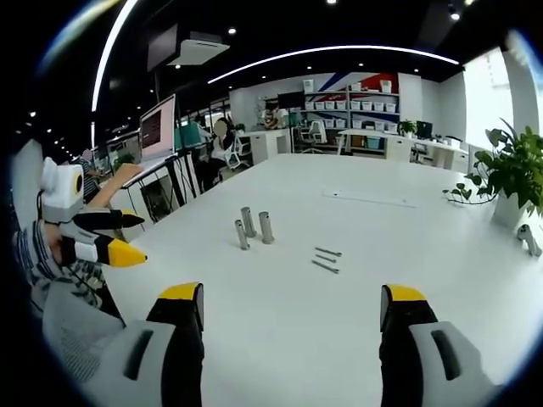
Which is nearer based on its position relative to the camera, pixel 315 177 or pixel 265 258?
pixel 265 258

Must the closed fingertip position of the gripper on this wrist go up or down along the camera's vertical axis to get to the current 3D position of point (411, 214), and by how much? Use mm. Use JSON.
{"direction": "up", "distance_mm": 43}

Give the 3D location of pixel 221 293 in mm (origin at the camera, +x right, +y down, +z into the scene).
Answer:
(-97, 138, 249)

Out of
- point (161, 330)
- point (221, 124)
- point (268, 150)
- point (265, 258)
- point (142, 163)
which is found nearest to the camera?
point (161, 330)

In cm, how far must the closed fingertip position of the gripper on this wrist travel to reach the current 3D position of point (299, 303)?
12.9

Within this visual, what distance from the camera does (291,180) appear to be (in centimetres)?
69.0

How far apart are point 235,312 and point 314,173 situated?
25.29 inches

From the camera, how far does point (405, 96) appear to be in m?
3.474

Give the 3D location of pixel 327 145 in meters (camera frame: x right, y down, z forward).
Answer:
(1.301, -1.764, 4.793)

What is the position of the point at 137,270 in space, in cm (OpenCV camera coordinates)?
(-32.1, 14.2, 28.3)

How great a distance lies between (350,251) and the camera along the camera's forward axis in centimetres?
31.2

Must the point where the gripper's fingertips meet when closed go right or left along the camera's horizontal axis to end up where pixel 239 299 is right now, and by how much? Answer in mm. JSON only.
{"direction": "left", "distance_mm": 68}

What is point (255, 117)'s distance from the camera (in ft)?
18.206

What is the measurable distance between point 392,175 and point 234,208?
26.20 inches

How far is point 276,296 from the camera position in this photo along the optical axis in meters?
0.242

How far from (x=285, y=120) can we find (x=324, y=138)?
48.15 inches

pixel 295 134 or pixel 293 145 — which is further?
pixel 295 134

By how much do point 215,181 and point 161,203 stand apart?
90.8cm

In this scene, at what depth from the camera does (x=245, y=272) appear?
11.43 inches

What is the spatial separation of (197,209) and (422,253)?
0.621m

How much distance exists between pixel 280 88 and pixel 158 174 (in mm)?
5076

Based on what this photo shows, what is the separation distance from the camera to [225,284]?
10.52 inches

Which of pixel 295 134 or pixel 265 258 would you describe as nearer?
pixel 265 258

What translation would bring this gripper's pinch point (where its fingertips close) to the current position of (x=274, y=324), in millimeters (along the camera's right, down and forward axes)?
(-14, 93, 75)

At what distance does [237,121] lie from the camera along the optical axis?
5701 mm

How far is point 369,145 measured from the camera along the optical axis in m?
4.182

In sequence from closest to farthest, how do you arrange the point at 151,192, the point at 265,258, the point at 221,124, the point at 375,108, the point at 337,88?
the point at 265,258 < the point at 151,192 < the point at 221,124 < the point at 375,108 < the point at 337,88
